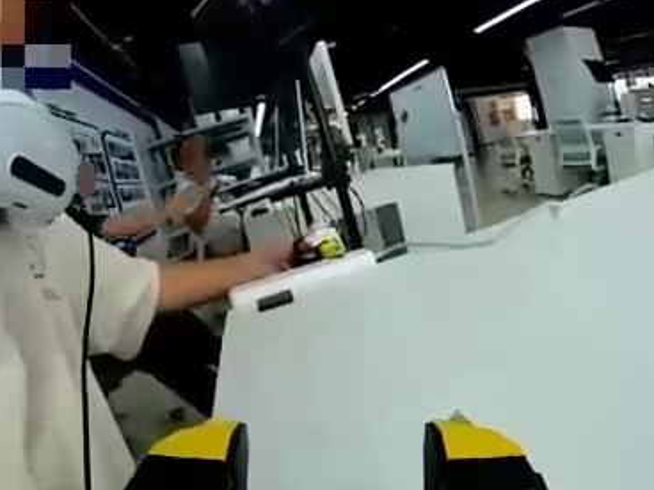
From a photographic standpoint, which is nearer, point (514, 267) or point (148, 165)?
point (514, 267)

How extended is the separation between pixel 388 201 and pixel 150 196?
3.47 m

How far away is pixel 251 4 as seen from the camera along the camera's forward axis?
910mm

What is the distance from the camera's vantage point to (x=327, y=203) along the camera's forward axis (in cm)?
195.2

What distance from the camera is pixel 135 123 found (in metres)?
4.31

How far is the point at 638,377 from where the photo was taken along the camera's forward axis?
0.16 metres

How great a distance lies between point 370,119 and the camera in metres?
5.31

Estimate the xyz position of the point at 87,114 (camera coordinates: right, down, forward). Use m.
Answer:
(-2.167, -1.198, 2.748)

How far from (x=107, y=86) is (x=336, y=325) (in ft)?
13.98

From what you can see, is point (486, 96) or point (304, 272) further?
point (486, 96)

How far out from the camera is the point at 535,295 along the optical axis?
317 millimetres

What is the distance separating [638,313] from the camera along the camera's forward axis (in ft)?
0.73

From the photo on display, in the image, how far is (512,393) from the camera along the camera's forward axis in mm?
204

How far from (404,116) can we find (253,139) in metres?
2.58

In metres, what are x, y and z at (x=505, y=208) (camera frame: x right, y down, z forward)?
(1.917, -0.403, 3.701)

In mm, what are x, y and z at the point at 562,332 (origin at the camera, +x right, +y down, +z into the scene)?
(184, 68, 245)

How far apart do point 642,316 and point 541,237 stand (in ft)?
0.87

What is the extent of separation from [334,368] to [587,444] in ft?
0.68

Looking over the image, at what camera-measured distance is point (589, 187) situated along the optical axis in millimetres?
3112

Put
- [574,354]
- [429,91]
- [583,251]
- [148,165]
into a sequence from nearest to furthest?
[574,354] → [583,251] → [429,91] → [148,165]

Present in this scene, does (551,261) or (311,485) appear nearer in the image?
(311,485)

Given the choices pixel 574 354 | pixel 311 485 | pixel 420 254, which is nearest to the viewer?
pixel 311 485

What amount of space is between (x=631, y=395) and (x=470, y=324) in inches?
6.50
